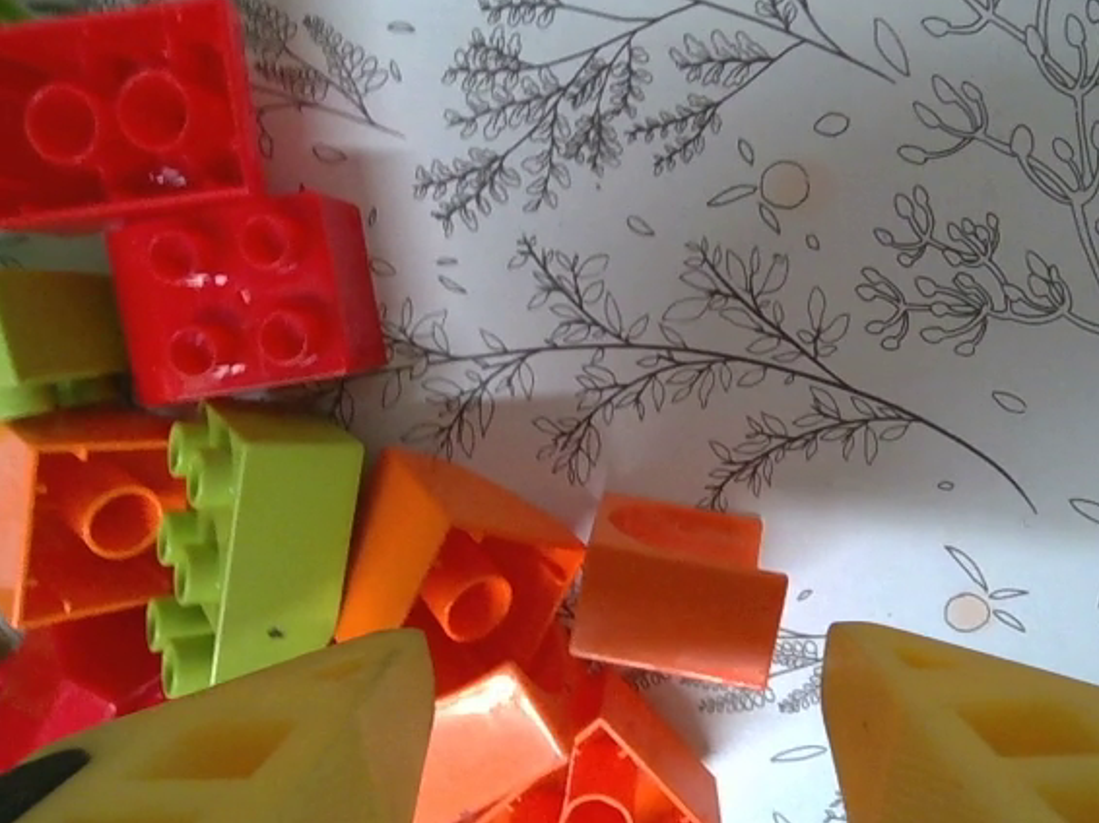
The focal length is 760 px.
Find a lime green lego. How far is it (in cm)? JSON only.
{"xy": [257, 552], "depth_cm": 11.8}
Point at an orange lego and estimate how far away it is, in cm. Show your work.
Location: (680, 600)
Endpoints: (586, 575), (781, 607)
Size in the image = √((781 - 586)² + (607 - 575)²) = 198 px
Real size ≈ 3.0 cm
Depth = focal length · real size / size in the image = 760 · 3.0 / 198 = 11.5 cm
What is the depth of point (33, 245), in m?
0.15
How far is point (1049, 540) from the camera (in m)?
0.14
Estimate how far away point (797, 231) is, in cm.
14.1
